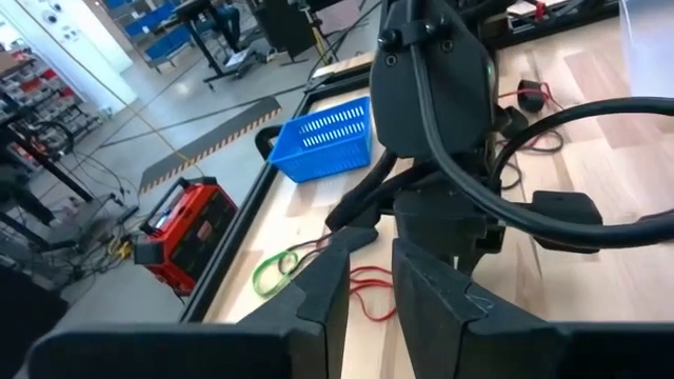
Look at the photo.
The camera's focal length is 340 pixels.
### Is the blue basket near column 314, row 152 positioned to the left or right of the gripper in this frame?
left

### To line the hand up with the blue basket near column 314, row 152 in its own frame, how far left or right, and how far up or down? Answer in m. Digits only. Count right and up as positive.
[-0.047, -0.053]

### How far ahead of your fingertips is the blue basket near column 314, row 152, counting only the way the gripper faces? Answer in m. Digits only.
0.367

